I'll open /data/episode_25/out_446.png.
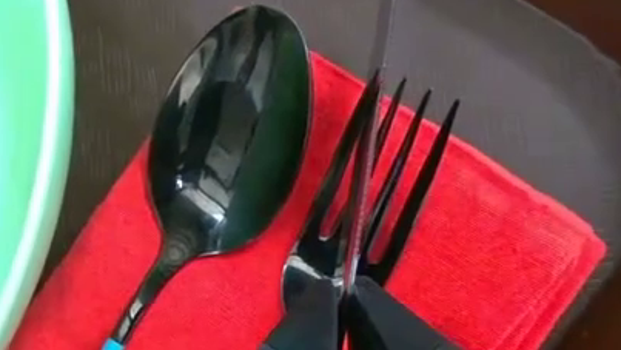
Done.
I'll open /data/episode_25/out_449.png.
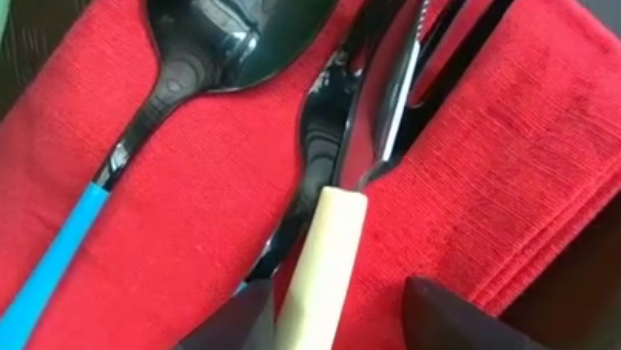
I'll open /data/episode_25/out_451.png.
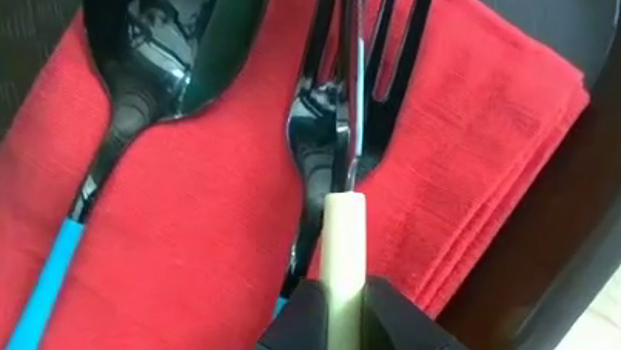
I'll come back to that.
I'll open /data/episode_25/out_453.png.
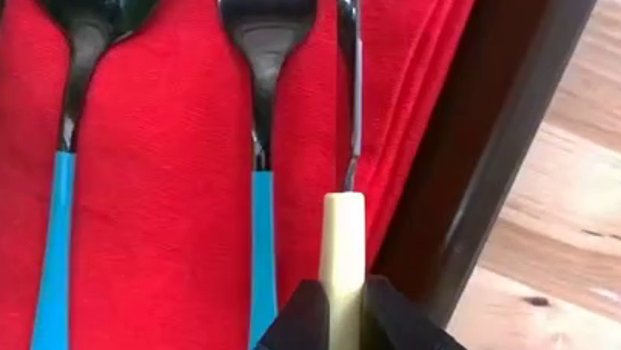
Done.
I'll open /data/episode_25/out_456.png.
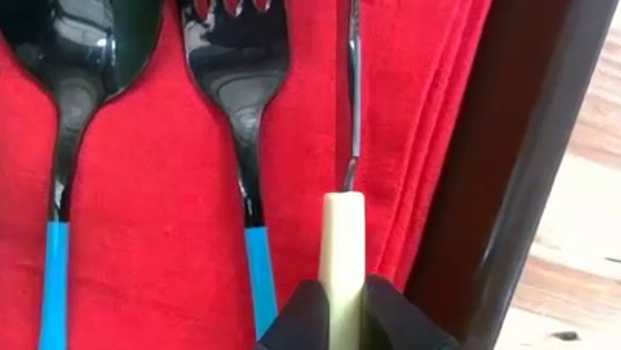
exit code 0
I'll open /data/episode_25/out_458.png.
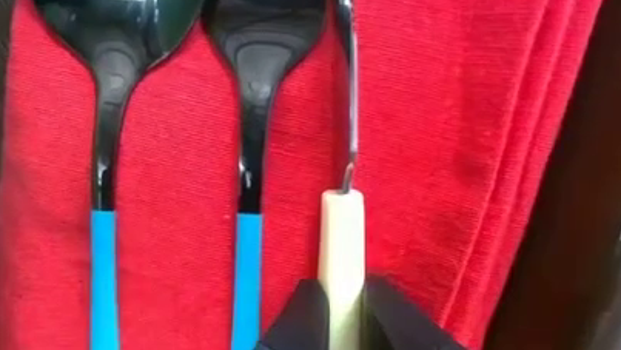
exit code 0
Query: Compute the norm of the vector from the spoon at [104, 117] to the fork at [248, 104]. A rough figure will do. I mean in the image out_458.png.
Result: Best guess: 1 inch.
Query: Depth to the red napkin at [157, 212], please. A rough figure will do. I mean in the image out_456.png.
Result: Looks like 5 inches.
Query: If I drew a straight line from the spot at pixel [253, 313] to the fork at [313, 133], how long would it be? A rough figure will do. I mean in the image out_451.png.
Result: Just about 2 inches.
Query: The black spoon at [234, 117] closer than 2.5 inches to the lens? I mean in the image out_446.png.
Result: no
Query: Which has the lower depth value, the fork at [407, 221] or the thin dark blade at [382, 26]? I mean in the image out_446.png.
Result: The fork, it seems.
